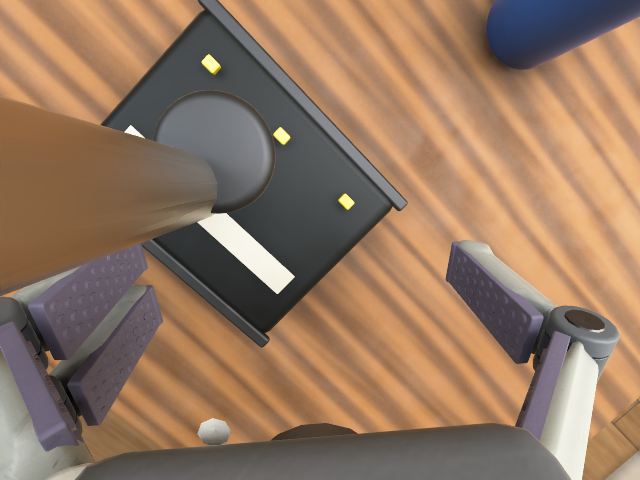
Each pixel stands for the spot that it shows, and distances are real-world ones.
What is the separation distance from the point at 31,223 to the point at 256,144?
2.78 inches

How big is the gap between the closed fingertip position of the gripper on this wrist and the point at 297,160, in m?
0.075

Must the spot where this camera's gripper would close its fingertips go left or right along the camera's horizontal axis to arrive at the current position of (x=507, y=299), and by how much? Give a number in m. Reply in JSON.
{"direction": "right", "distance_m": 0.064}

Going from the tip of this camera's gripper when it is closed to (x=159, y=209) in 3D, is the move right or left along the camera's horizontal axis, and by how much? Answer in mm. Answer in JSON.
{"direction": "left", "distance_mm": 21}

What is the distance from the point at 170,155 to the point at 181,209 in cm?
1.1

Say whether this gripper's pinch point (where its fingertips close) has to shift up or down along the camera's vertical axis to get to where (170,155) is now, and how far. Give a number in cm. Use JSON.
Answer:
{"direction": "up", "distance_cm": 2.9}

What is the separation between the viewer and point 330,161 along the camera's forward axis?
183mm

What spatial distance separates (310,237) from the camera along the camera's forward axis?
19.0 centimetres

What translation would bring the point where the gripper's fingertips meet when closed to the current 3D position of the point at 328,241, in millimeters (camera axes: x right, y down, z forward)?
(12, -10, 59)

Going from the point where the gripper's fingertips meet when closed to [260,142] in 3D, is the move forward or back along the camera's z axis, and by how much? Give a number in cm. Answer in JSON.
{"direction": "back", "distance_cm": 3.7}

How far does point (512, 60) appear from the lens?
0.217 m

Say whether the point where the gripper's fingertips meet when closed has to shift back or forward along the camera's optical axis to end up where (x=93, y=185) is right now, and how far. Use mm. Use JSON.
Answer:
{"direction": "back", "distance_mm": 94}

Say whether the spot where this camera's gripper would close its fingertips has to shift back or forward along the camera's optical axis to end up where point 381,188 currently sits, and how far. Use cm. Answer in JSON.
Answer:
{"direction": "forward", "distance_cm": 5.5}

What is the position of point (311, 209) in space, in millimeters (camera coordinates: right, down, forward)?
(-5, -18, 187)

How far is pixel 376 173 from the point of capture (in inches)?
7.31

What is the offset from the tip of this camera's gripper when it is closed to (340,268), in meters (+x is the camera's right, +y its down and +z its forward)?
(0.022, 0.010, 0.114)

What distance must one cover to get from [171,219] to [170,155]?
1.3 cm

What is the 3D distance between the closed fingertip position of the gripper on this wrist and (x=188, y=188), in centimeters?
6.9

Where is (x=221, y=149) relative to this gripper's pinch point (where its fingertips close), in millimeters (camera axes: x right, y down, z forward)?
(-22, -38, -38)

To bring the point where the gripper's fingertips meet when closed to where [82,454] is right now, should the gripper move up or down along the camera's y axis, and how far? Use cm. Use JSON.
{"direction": "down", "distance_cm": 2.2}
